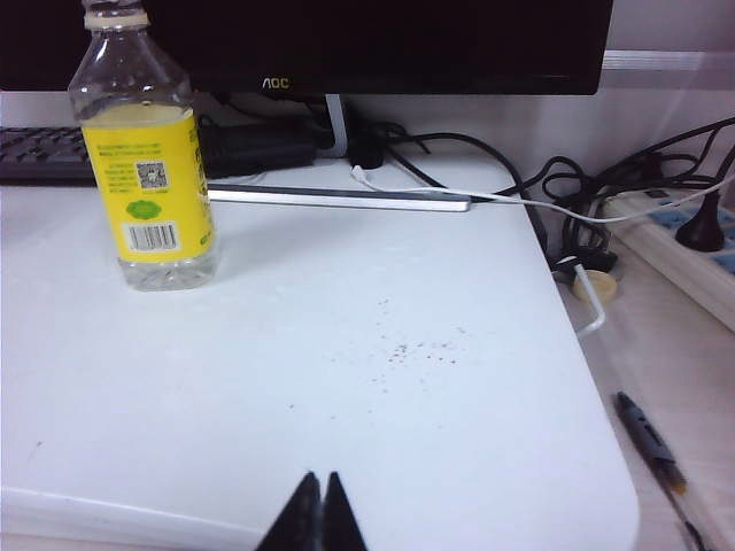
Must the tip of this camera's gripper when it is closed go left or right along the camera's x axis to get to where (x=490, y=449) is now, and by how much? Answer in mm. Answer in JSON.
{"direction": "right", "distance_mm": 60}

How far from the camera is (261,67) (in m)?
0.453

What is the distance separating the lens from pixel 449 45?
0.423 meters

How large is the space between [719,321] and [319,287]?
1.017 ft

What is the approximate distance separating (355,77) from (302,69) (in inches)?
1.81

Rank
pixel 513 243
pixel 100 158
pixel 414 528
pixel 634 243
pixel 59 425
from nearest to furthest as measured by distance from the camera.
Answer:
pixel 414 528 < pixel 59 425 < pixel 100 158 < pixel 513 243 < pixel 634 243

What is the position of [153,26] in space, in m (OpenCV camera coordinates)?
(-0.187, -0.210, 0.445)

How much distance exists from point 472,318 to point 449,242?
10.0 cm

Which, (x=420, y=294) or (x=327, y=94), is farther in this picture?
(x=327, y=94)

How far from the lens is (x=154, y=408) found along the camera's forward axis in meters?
0.251

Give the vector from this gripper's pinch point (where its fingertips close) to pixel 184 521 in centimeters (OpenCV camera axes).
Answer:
(-6.4, 5.8, 10.6)

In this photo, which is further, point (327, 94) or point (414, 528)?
point (327, 94)

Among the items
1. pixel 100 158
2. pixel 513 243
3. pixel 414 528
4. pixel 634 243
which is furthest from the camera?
pixel 634 243

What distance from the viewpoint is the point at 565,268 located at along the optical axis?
1.360 feet

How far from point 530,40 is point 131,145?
30.6cm

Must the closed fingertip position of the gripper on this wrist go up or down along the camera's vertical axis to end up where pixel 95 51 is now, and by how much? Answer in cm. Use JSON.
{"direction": "up", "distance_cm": 15.3}

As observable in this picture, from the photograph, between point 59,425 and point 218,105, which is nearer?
point 59,425

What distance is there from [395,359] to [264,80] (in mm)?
299

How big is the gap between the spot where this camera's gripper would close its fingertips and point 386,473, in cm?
13.2

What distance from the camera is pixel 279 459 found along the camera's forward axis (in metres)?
0.225

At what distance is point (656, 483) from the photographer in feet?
0.925

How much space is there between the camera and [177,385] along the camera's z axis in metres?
0.265

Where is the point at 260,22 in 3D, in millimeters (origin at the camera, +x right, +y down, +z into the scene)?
(-94, -207, 432)

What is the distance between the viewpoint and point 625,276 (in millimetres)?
466

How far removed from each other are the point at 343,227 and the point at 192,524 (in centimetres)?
26.2

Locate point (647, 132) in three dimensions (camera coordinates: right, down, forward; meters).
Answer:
(0.291, -0.151, 0.560)

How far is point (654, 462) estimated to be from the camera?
0.291m
